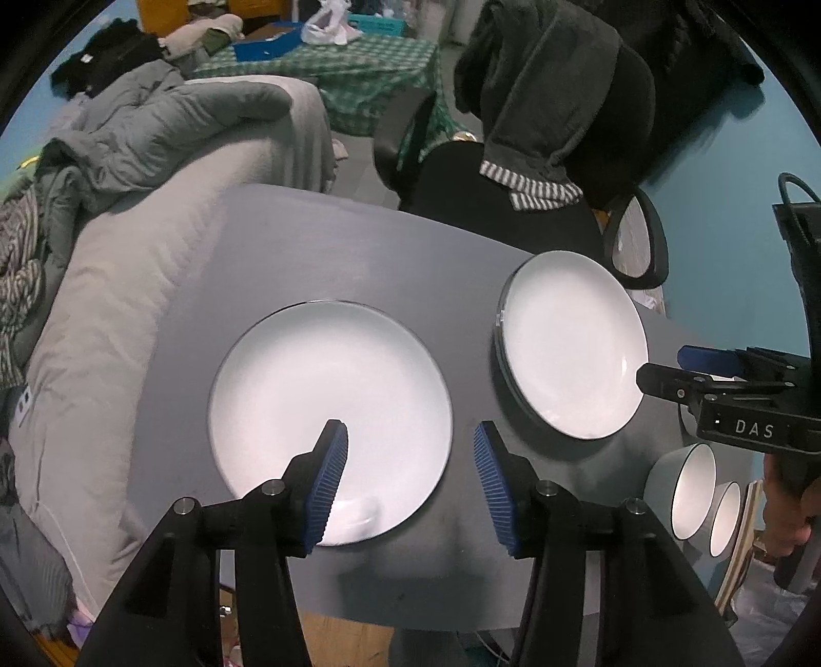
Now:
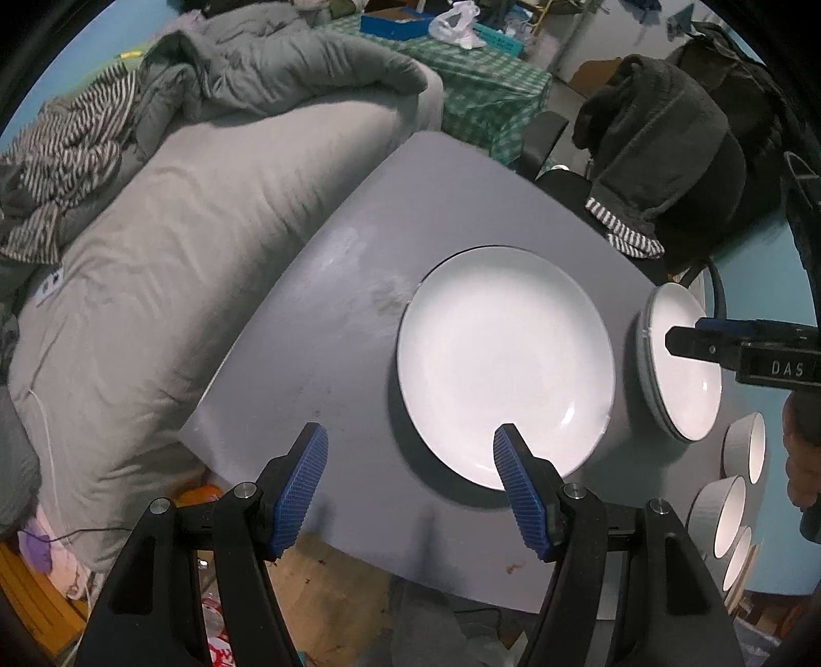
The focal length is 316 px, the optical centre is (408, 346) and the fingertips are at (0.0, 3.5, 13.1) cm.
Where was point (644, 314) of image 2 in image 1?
[500, 298]
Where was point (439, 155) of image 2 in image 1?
[254, 211]
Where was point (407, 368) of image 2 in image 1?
[226, 448]
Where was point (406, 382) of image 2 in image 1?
[228, 462]
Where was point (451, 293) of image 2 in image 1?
[262, 362]
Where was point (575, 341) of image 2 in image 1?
[405, 374]
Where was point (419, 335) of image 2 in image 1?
[233, 414]
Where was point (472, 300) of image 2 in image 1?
[288, 361]
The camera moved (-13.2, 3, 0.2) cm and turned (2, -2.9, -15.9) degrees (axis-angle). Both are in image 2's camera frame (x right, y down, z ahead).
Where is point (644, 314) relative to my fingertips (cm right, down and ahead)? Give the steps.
Match in image 1: (500, 298)
Lens distortion: too large to triangulate
Estimated depth ≈ 23.0 cm
Right of the camera ≈ 21.7 cm
Down from the camera ≈ -2.9 cm
Offset = (right, down, depth) − fingertips = (21.7, -2.9, 23.0) − (0.0, 3.5, 13.1) = (21.7, -6.4, 9.9) cm
Between the fingers? no
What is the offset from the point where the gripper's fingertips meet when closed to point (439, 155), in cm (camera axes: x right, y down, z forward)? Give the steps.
Match in image 1: (254, 211)
Lens distortion: too large to triangulate
Estimated depth ≈ 26.5 cm
Right of the camera ≈ 3.0 cm
Down from the camera ≈ -18.6 cm
Offset = (right, down, depth) − fingertips = (3.0, -18.6, 26.5) − (0.0, 3.5, 13.1) = (3.0, -22.1, 13.4) cm
Between the fingers? no
